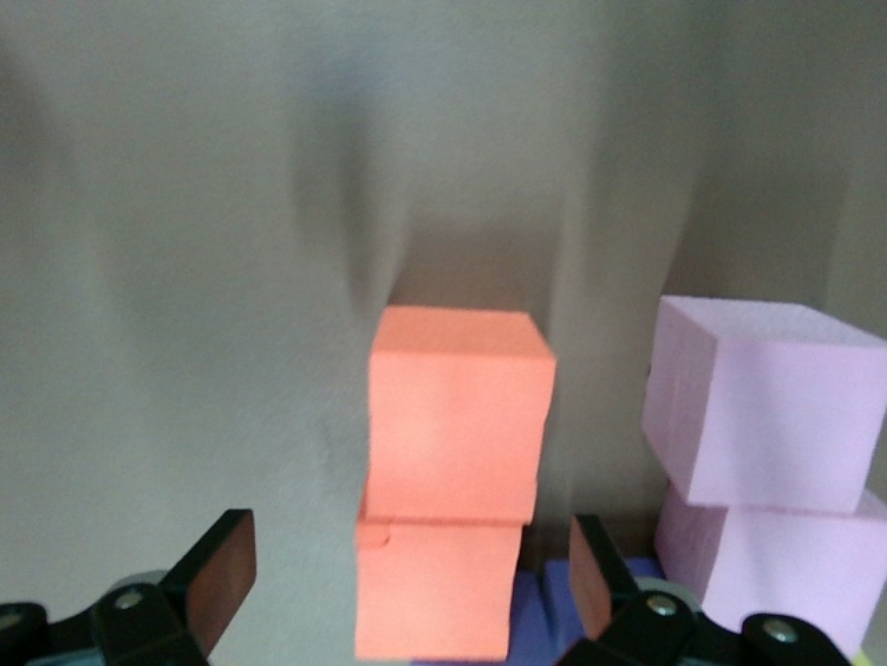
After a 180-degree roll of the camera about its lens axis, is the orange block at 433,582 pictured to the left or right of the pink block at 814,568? right
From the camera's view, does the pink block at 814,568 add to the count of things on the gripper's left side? no
